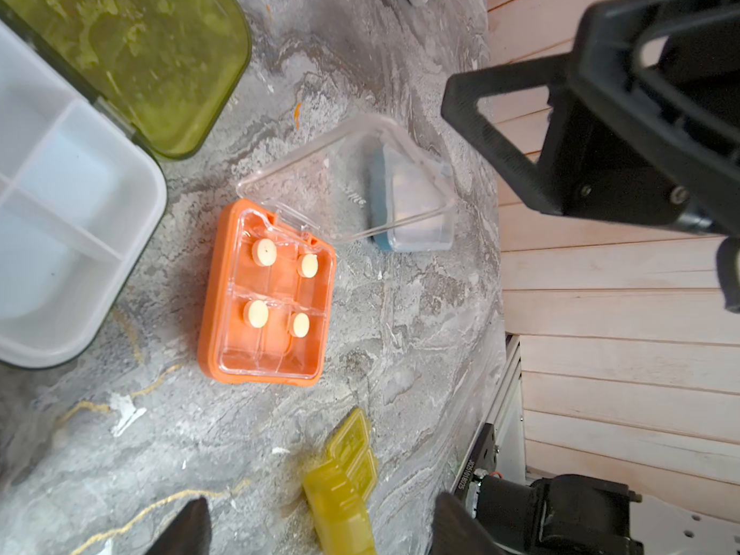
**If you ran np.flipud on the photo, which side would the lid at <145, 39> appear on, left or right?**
Left.

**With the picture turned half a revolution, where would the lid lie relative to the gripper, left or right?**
Right.

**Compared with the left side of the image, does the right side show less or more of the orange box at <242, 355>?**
Less.

